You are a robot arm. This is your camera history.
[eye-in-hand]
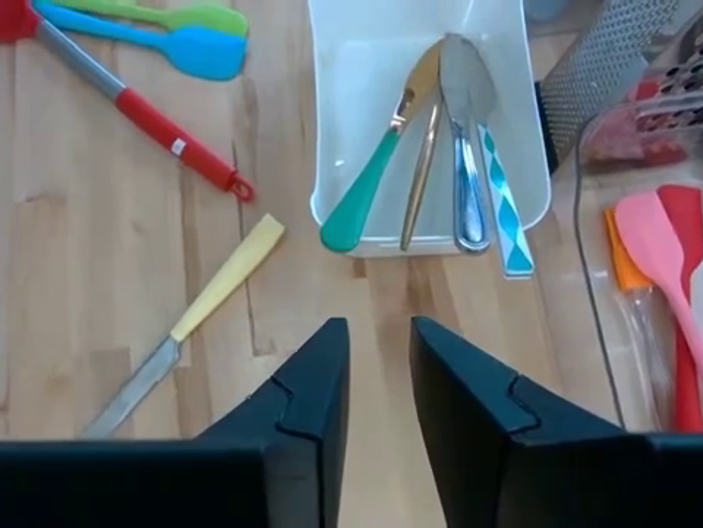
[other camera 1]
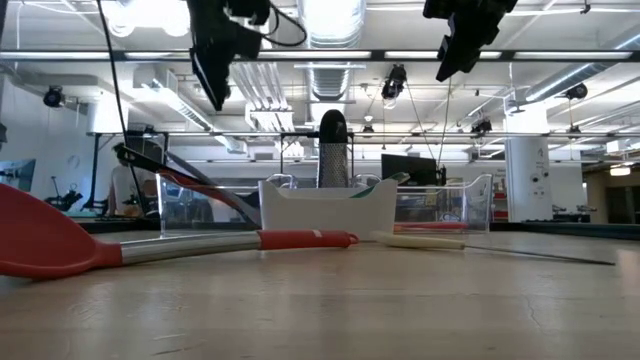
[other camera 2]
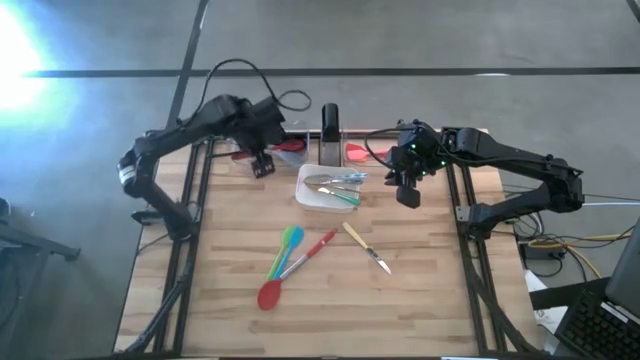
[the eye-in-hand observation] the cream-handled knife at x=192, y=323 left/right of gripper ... Left
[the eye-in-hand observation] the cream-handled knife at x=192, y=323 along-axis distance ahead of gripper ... 201 mm
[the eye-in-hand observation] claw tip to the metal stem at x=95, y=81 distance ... 376 mm
